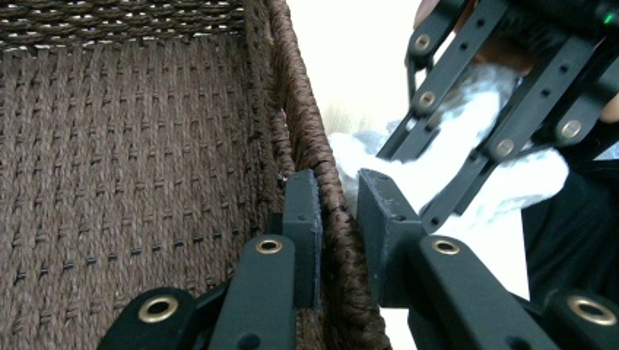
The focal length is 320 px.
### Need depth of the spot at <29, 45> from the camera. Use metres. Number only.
0.251

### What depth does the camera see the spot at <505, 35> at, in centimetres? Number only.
12.7

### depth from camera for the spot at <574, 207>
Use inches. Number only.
13.2

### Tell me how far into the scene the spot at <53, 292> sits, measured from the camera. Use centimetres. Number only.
17.8

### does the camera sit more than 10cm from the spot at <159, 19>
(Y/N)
Y

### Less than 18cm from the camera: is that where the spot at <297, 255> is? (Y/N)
Y

